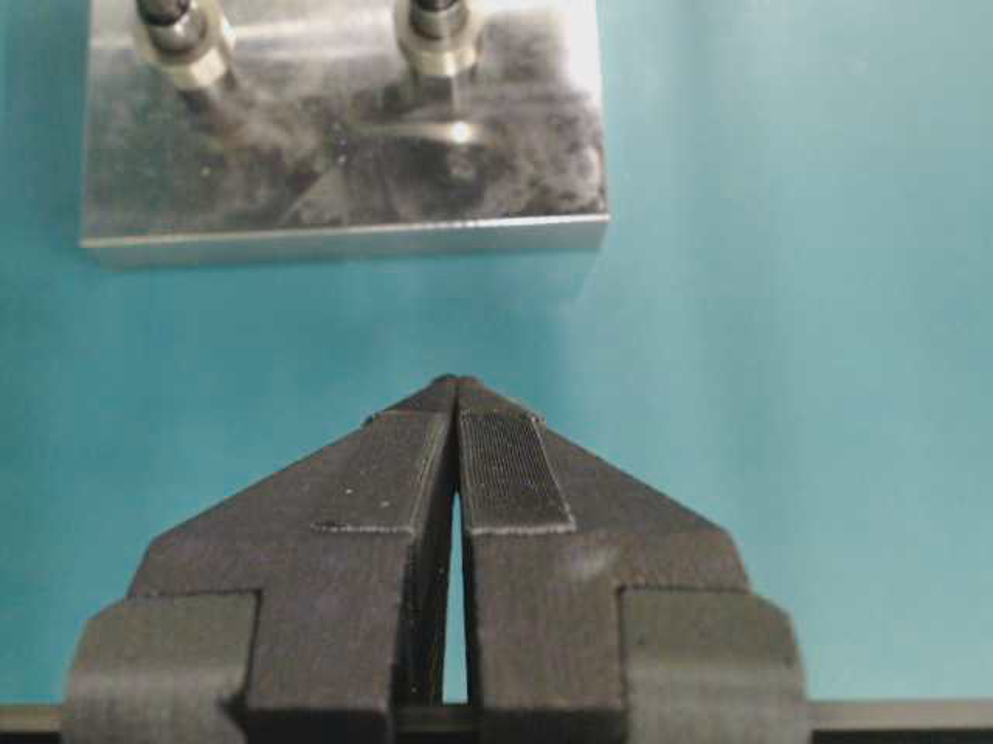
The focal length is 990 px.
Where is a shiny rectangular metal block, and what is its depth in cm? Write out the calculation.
Location: (332, 151)
Edges: (86, 133), (602, 133)
Apparent span = 602 − 86 = 516 px
True span ≈ 14.7 cm
Distance from the camera = focal length × true span ÷ apparent span = 990 × 14.7 ÷ 516 = 28.2 cm
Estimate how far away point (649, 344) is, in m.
0.287
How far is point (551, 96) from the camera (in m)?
0.280
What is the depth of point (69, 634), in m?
0.273
